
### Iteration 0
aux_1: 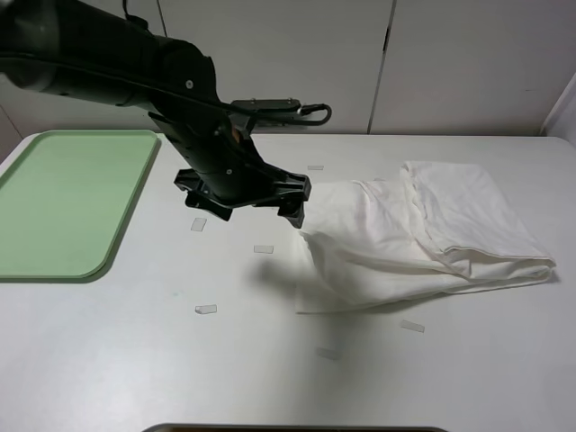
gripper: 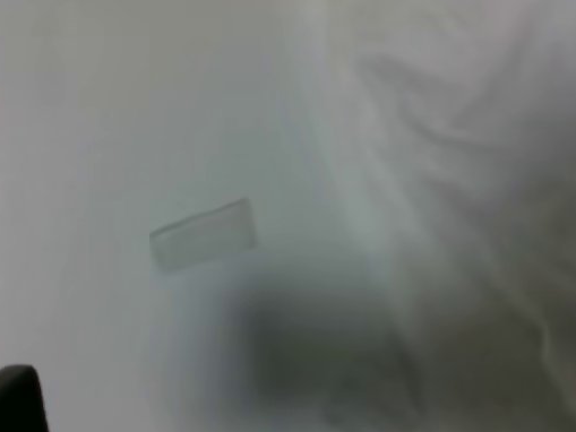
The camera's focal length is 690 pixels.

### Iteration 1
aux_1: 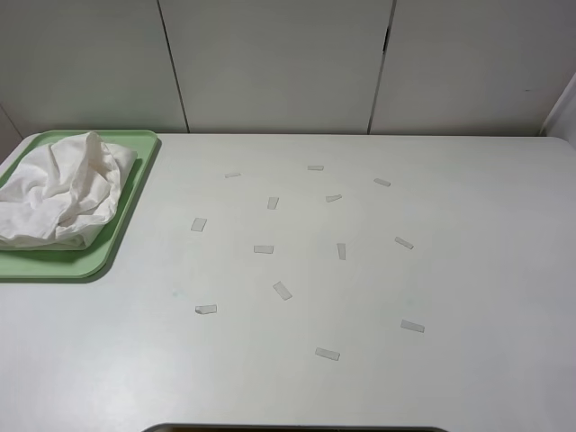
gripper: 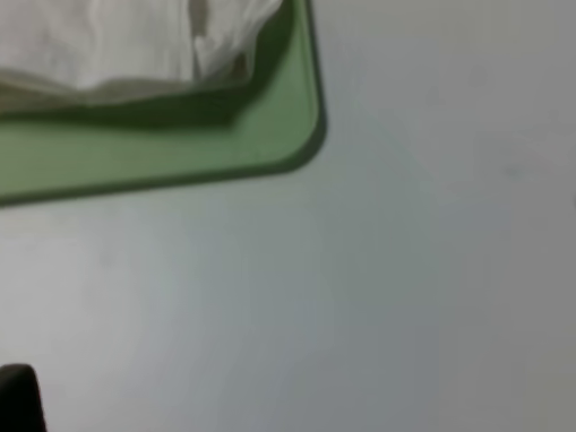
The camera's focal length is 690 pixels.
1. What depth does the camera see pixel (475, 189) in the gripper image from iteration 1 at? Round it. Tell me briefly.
About 41 centimetres.
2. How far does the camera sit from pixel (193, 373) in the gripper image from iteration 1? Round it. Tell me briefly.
About 38 centimetres.
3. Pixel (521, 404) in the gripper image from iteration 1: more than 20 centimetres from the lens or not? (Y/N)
Y.
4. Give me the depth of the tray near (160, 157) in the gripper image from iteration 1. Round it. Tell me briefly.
42 centimetres, roughly.
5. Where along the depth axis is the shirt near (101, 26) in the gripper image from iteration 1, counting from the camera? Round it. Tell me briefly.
Maybe 38 centimetres.
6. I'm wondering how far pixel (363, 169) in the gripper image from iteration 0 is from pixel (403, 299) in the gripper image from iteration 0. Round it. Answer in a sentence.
The distance is about 4 centimetres.
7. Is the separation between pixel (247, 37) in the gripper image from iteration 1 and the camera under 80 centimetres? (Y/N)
Y.
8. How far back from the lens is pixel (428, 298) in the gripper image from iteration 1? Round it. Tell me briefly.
Maybe 39 centimetres.
